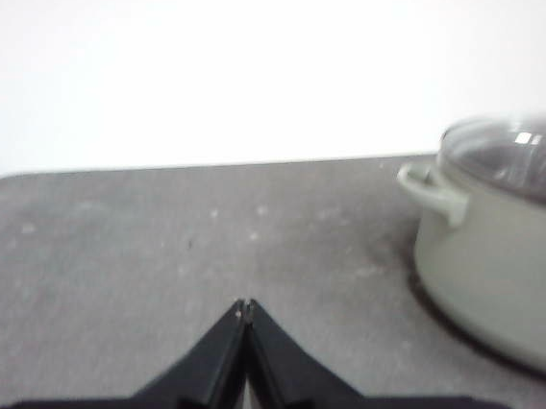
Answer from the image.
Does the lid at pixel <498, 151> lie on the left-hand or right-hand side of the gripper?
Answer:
From what I can see, right.
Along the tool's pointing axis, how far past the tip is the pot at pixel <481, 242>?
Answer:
Around 17.6 centimeters to go.
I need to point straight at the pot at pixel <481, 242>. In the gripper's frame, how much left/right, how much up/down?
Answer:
Shift 16.9 centimeters right and 4.9 centimeters down.
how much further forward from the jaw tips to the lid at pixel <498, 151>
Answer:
30.8 centimeters from the fingertips.
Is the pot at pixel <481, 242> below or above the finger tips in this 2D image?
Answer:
In the 2D image, the pot at pixel <481, 242> is above the finger tips.
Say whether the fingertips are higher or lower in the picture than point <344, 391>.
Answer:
In the picture, the fingertips appear higher than point <344, 391>.
